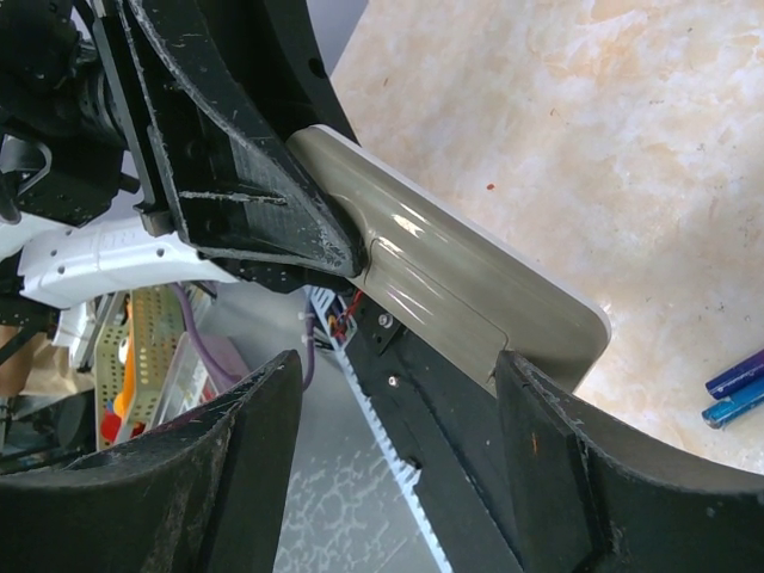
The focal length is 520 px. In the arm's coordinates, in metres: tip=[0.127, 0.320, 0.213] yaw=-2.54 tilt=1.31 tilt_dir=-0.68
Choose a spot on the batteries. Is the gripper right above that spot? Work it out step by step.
Batteries: at (752, 383)
Where the gripper would land: (463, 371)
Gap right in the image ≈ 0.042 m
Gap up in the image ≈ 0.008 m (as if seen from straight overhead; perspective puts the point's pixel below the landing spot)
Image right, in the arm's axes = (cos(yaw), sin(yaw)) = (cos(-2.54), sin(-2.54)) = (-0.824, -0.566)
Image up, in the arm's axes = (-sin(yaw), cos(yaw)) = (0.566, -0.824)
Move = gap right × image right + gap up × image up = 0.042 × (-0.824, -0.566) + 0.008 × (0.566, -0.824) = (-0.030, -0.030) m
New position = tip + move = (0.127, 0.320) + (-0.030, -0.030) = (0.097, 0.290) m
Distance to move = √((-0.030)² + (-0.030)²) = 0.042 m
Lined up (within 0.02 m)? 0.042 ≥ 0.02, so no
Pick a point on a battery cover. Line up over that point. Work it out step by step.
Battery cover: at (432, 299)
Where the gripper would land: (463, 371)
Gap right in the image ≈ 0.000 m
Gap up in the image ≈ 0.022 m
Image right, in the arm's axes = (cos(yaw), sin(yaw)) = (cos(-2.54), sin(-2.54)) = (-0.824, -0.566)
Image up, in the arm's axes = (-sin(yaw), cos(yaw)) = (0.566, -0.824)
Move = gap right × image right + gap up × image up = 0.000 × (-0.824, -0.566) + 0.022 × (0.566, -0.824) = (0.012, -0.018) m
New position = tip + move = (0.127, 0.320) + (0.012, -0.018) = (0.139, 0.302) m
Distance to move = √(0.012² + (-0.018)²) = 0.022 m
Lined up already (within 0.02 m)? 0.022 ≥ 0.02, so no
